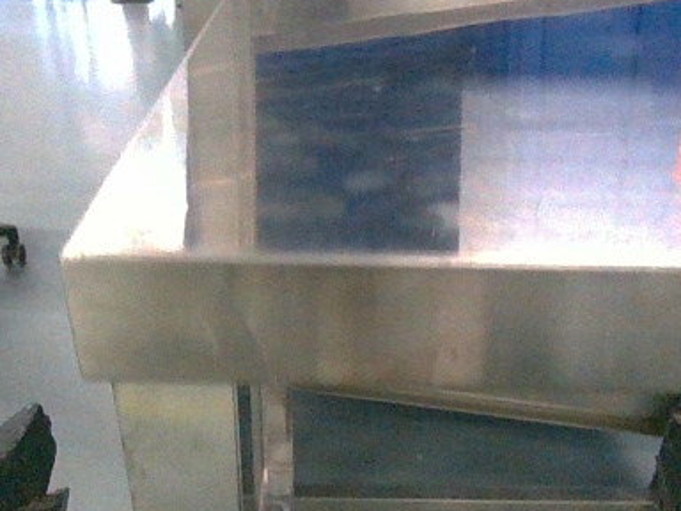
Depth of the spot at (383, 114) from the viewer, in centimeters? No need to be exact. Just the number.

29

Identify whichever of the spot at (313, 144) and the spot at (158, 400) lies farther from the camera.

spot at (313, 144)

distance from camera to the spot at (346, 148), in centimeters? No need to be exact. Just the number.

25

I need the actual distance from the spot at (313, 144) to the spot at (20, 456), not the on-screen one. In centimeters, please. No need to be exact. Just the number.

18

please estimate depth for the spot at (2, 455)
In centimeters, please. No need to be exact. Just the number.

8

how far apart the spot at (346, 148) and the spot at (162, 412)
In centimeters, please. No need to be exact. Just the number.

11

